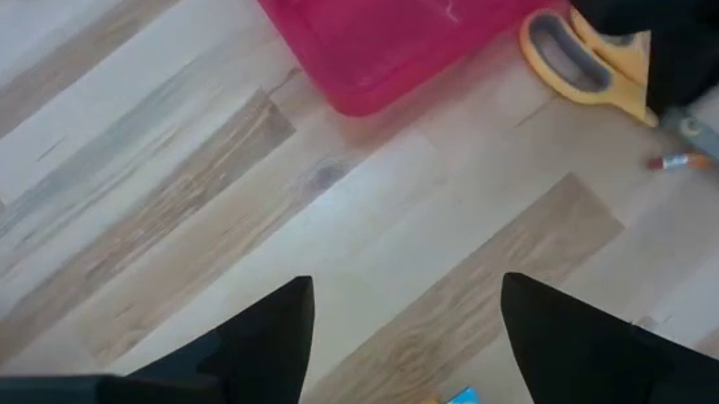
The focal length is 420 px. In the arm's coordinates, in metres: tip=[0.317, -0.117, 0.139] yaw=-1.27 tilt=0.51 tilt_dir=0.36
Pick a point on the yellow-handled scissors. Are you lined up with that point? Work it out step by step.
Yellow-handled scissors: at (610, 59)
Where the gripper would land: (392, 290)
Offset right in the picture: about 0.139 m
Offset up in the picture: about 0.144 m
Picture right, in the arm's axes = (cos(yaw), sin(yaw)) = (cos(-1.27), sin(-1.27)) = (0.296, -0.955)
Picture up, in the arm's axes = (-sin(yaw), cos(yaw)) = (0.955, 0.296)
Move = offset right * picture right + offset up * picture up = 0.139 * (0.296, -0.955) + 0.144 * (0.955, 0.296) = (0.179, -0.090) m
Target = tip + move = (0.317, -0.117) + (0.179, -0.090) = (0.496, -0.207) m
Length of the move = sqrt(0.179^2 + (-0.090)^2) = 0.200 m
Lined up (within 0.02 m)? 0.200 >= 0.02, so no
